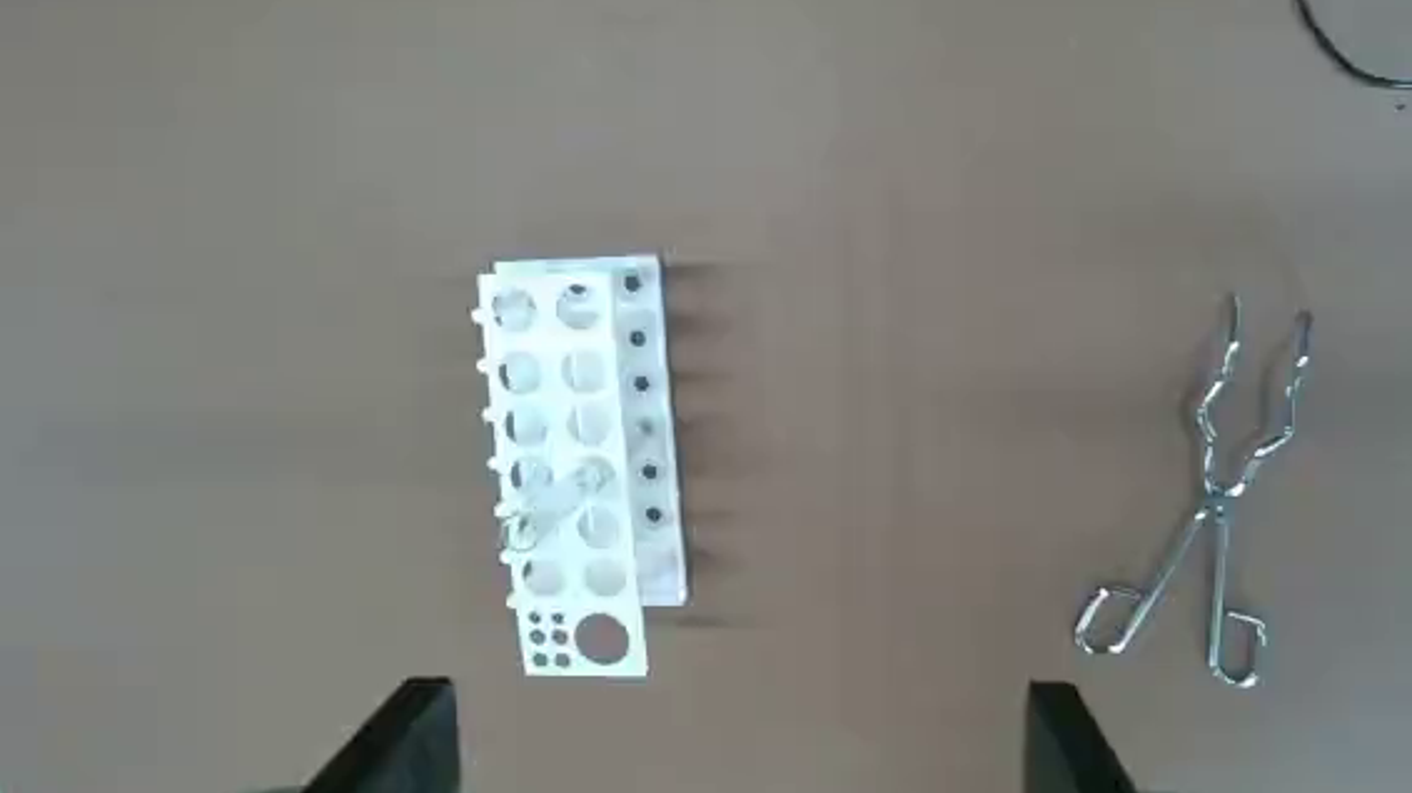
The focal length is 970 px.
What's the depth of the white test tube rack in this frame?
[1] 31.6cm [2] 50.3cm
[2]
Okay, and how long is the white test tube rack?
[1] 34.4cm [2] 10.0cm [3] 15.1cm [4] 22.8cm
[4]
